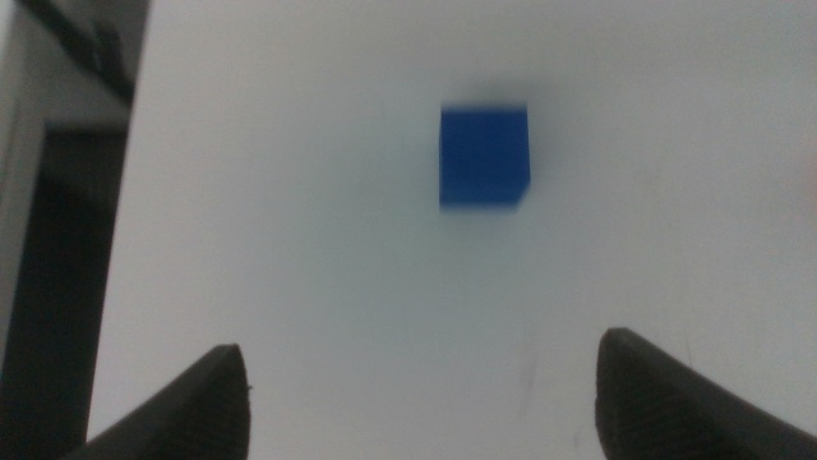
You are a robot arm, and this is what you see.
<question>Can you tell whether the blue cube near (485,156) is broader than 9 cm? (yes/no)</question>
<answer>No</answer>
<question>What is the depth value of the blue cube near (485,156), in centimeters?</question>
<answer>Roughly 30.4 cm</answer>
